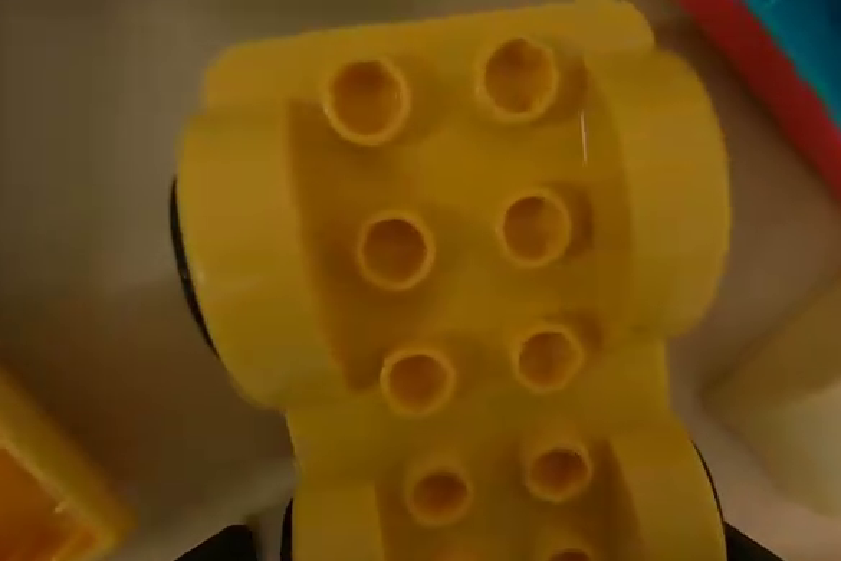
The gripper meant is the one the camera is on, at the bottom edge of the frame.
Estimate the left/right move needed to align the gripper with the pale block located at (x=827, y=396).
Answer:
right by 5.5 cm
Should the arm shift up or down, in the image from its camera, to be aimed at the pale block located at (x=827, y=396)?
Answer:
up
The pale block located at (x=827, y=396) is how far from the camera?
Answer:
about 8.6 cm
